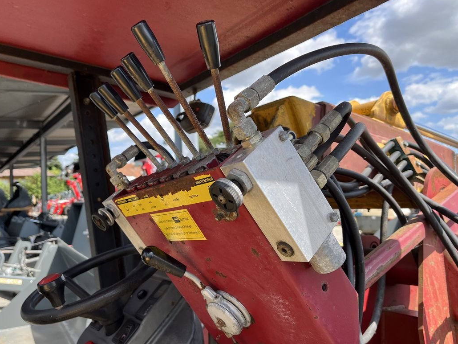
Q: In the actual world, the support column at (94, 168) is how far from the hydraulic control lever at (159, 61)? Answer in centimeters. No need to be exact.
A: About 73 centimeters
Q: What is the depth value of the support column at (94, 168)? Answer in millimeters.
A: About 1504 millimeters
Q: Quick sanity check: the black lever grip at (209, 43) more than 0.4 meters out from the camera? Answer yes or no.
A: Yes
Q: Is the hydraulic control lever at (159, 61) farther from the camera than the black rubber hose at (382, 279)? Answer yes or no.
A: No
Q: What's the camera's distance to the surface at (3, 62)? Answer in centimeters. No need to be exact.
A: About 136 centimeters
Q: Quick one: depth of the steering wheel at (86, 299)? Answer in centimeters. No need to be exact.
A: About 102 centimeters
